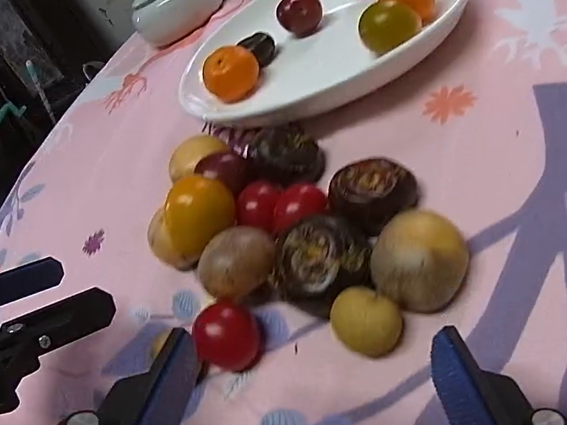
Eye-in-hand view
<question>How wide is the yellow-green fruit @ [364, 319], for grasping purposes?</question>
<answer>3.0 centimeters</answer>
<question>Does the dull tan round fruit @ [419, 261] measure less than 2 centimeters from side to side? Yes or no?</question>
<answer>no</answer>
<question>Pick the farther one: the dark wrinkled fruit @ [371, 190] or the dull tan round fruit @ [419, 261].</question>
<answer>the dark wrinkled fruit</answer>
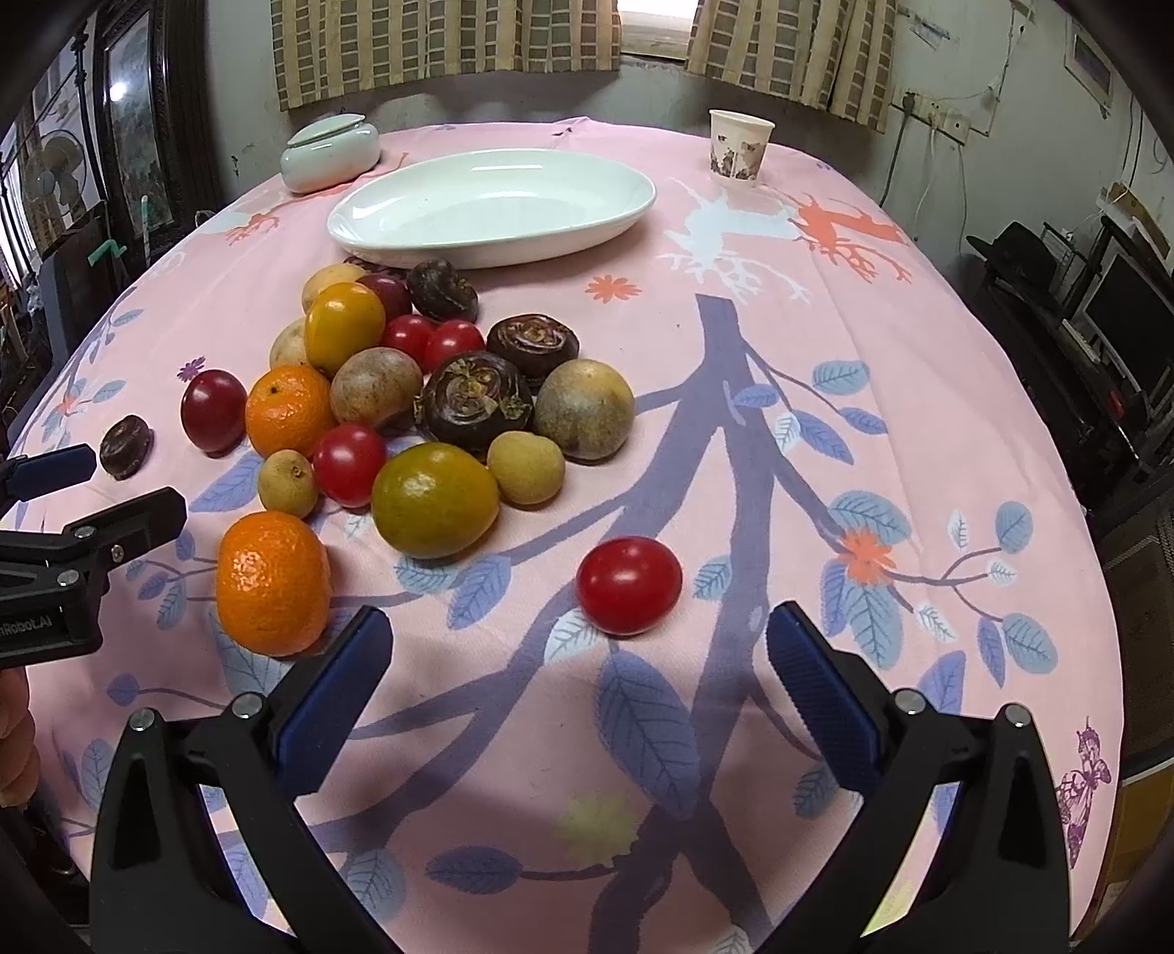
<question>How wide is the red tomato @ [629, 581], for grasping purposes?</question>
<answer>3.1 centimeters</answer>
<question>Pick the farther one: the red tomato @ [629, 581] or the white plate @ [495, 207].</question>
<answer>the white plate</answer>
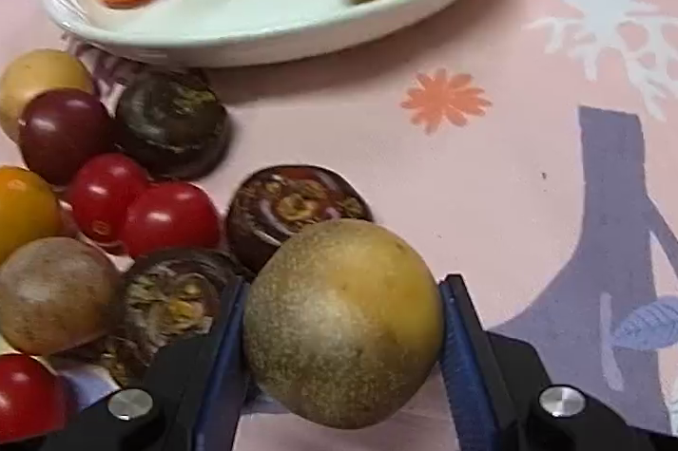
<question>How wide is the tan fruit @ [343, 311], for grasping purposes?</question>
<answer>3.7 centimeters</answer>
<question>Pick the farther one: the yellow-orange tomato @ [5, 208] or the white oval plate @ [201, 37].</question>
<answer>the white oval plate</answer>
